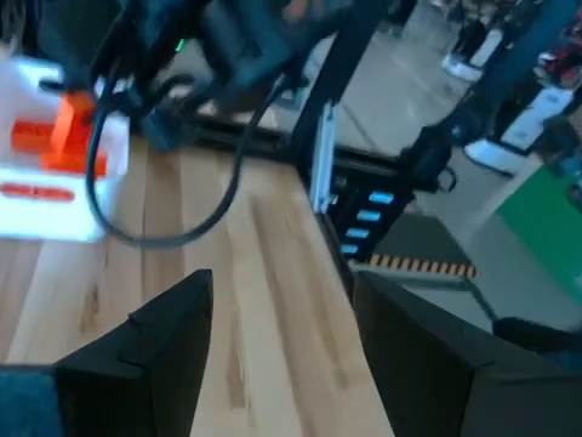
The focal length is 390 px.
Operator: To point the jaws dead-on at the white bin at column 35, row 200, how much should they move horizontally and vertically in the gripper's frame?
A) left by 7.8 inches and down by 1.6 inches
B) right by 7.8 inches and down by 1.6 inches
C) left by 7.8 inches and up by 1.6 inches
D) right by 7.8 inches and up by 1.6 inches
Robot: A
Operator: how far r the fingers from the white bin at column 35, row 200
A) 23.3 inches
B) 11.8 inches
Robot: B
